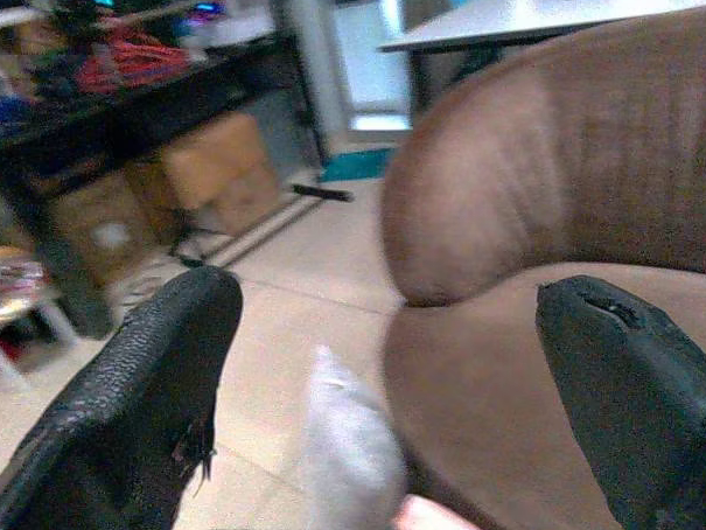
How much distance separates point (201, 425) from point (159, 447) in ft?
0.04

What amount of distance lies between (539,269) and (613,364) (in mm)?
844

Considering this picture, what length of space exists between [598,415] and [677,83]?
82.6 centimetres

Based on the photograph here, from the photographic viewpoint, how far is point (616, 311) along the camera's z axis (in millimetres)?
78

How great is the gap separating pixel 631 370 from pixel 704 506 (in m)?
0.02

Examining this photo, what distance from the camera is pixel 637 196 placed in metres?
0.76

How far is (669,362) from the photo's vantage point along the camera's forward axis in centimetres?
6.6

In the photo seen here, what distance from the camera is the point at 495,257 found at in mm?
830

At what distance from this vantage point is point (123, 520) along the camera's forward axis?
0.06 m

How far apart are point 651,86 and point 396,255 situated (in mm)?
471

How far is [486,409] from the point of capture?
2.024 ft

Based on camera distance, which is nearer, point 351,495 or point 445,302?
point 351,495

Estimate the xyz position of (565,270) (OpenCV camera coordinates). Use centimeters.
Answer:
(37.6, 0.9, 84.1)

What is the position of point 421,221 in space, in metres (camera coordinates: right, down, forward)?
(0.110, -0.070, 0.761)

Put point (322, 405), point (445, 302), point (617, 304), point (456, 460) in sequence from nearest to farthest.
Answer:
point (617, 304)
point (456, 460)
point (322, 405)
point (445, 302)

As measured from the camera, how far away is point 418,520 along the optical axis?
60.4cm

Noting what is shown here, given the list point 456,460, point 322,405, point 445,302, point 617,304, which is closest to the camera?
point 617,304

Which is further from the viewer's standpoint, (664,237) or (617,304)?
(664,237)

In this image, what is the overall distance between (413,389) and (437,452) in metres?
0.10

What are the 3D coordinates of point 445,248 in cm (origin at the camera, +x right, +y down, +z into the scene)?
(15.0, -2.7, 77.6)

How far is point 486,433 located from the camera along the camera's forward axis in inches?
23.50

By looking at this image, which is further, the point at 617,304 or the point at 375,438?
the point at 375,438

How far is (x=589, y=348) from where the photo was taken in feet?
0.27
